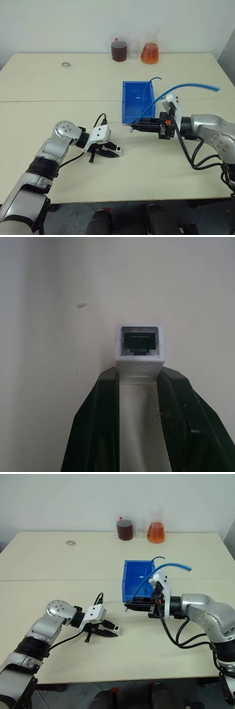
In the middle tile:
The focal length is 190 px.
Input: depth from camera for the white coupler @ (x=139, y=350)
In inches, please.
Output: About 3.2 in.
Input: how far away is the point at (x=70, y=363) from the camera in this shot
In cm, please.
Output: About 11.2 cm.
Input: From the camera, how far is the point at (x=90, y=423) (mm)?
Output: About 63 mm.
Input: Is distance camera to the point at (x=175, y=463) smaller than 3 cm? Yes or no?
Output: No.
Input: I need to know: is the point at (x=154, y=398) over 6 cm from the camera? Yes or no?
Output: Yes.
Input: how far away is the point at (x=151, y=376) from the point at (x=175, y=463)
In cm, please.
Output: About 3.9 cm.
